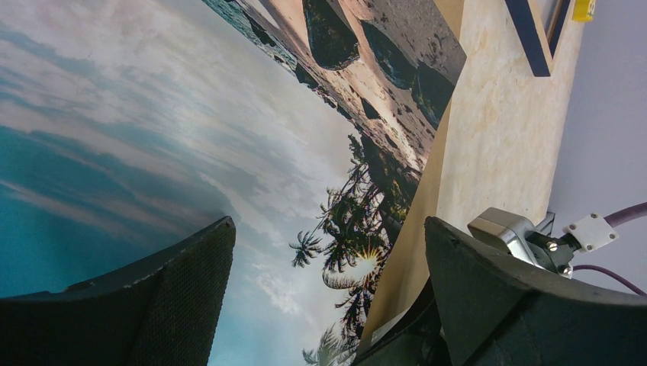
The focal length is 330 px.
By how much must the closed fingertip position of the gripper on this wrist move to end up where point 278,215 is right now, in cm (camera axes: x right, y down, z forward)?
(-2.6, -0.2, 2.2)

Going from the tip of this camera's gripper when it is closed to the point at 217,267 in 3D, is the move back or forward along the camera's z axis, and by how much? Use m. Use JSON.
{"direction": "back", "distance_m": 0.022}

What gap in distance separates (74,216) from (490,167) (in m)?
0.394

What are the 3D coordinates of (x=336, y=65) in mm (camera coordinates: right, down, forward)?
(4, -64, 180)

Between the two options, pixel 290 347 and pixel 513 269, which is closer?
pixel 513 269

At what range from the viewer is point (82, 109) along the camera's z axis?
106 mm

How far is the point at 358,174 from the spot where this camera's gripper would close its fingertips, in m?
0.069

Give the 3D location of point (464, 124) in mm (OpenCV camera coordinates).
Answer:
(129, -56, 314)

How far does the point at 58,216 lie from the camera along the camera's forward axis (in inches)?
4.19

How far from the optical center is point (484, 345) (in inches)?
3.57

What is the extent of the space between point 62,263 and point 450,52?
277 millimetres

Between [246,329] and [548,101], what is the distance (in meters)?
0.550

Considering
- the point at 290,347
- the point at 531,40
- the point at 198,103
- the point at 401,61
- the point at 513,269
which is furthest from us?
the point at 531,40

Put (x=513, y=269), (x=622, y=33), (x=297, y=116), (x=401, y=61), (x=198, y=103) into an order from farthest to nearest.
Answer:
(x=622, y=33) → (x=401, y=61) → (x=297, y=116) → (x=198, y=103) → (x=513, y=269)

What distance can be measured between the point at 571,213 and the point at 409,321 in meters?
0.633

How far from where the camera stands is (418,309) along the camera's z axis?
260mm

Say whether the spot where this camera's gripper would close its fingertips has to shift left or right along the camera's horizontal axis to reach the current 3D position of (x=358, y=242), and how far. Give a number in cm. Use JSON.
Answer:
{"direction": "right", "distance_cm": 2.1}

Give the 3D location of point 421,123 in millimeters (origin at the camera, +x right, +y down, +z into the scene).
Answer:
(71, -45, 253)

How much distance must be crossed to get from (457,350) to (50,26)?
162 mm

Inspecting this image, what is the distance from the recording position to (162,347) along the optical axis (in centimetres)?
8.4

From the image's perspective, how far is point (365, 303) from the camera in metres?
0.247

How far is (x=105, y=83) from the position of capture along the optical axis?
0.356ft

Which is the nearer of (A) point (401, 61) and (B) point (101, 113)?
(B) point (101, 113)

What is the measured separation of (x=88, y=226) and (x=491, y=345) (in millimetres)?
132

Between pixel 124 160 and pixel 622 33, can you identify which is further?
pixel 622 33

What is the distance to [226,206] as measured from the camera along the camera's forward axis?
149mm

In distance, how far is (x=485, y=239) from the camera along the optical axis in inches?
8.80
